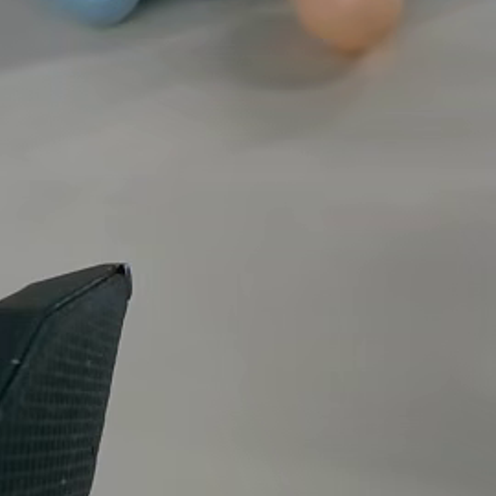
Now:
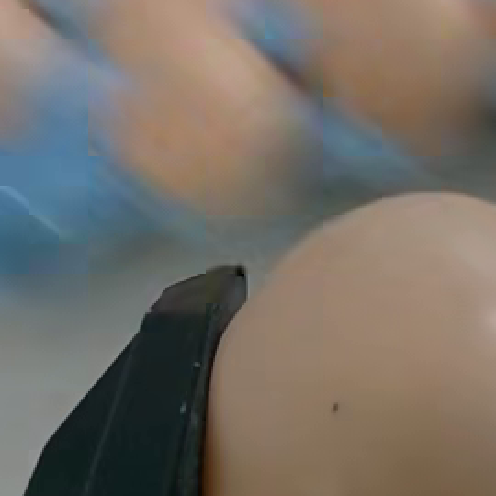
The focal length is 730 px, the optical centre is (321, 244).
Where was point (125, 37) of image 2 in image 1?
out of view
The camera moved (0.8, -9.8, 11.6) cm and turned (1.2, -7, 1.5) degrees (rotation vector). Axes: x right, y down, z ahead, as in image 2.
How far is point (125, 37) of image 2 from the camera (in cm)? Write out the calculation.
In image 1: out of view, so can't triangulate
Depth by eye ≈ 16.0 cm
